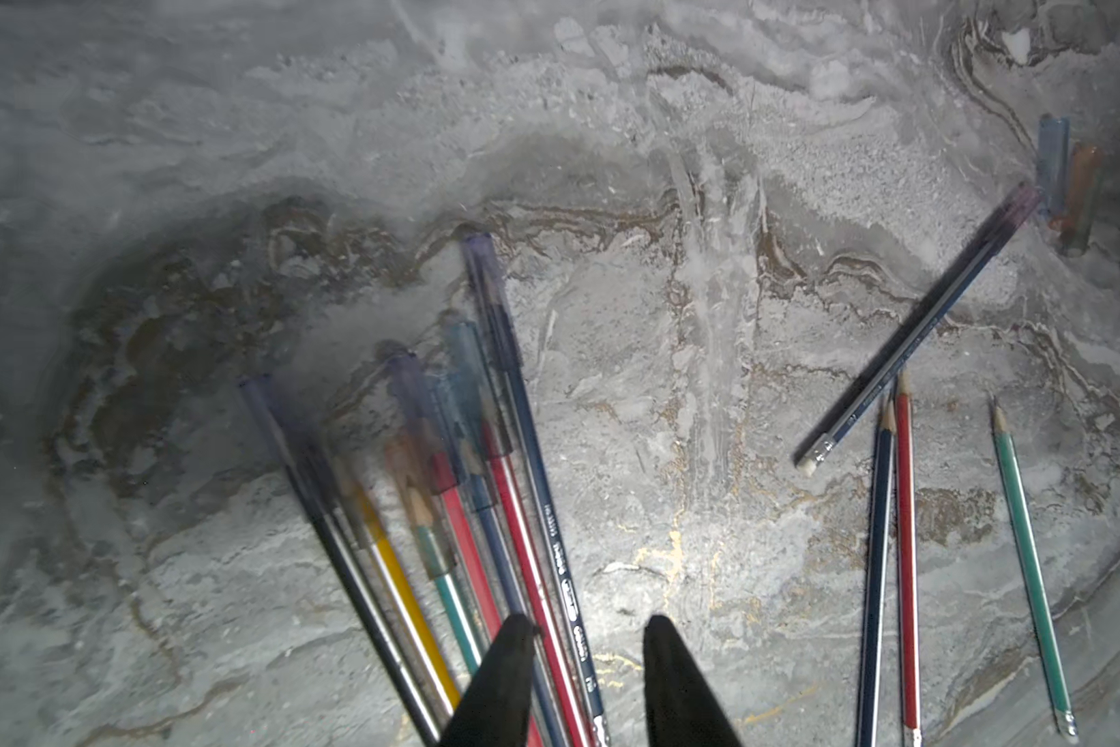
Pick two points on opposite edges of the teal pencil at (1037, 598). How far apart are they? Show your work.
True size ~ 18.4 cm
Edges: (994, 405), (1069, 741)
Size in the image = sqrt((1069 - 994)**2 + (741 - 405)**2) = 344 px
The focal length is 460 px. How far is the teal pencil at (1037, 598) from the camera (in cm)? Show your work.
Distance = focal length * true size / size in the image = 460 * 18.4 / 344 = 24.6 cm
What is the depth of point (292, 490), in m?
0.153
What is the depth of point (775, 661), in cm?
20.4
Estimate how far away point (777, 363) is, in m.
0.205
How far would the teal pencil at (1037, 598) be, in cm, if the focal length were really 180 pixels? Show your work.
Distance = focal length * true size / size in the image = 180 * 18.4 / 344 = 9.6 cm
